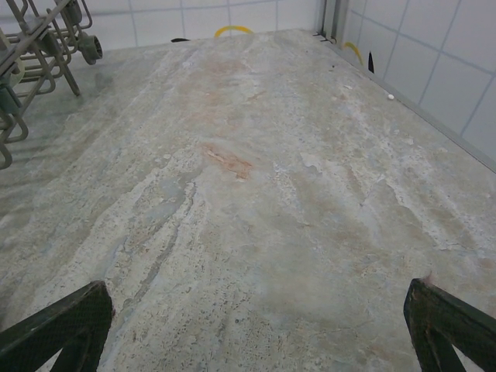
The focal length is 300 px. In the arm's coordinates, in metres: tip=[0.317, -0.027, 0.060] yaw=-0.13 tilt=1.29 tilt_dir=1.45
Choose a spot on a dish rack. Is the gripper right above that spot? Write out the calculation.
Dish rack: at (43, 42)
Spot straight below the gripper: (260, 358)
Error right in the picture: about -0.166 m
Error up in the picture: about 0.203 m
Picture right, in the arm's axes = (cos(yaw), sin(yaw)) = (cos(-0.13), sin(-0.13)) = (0.992, -0.130)
Picture up, in the arm's axes = (-sin(yaw), cos(yaw)) = (0.130, 0.992)
Move = error right * picture right + error up * picture up = -0.166 * (0.992, -0.130) + 0.203 * (0.130, 0.992) = (-0.138, 0.223) m
Target = tip + move = (0.317, -0.027) + (-0.138, 0.223) = (0.179, 0.196) m
Distance to move = sqrt((-0.138)^2 + 0.223^2) = 0.262 m
Lined up (within 0.02 m)? 0.262 >= 0.02, so no
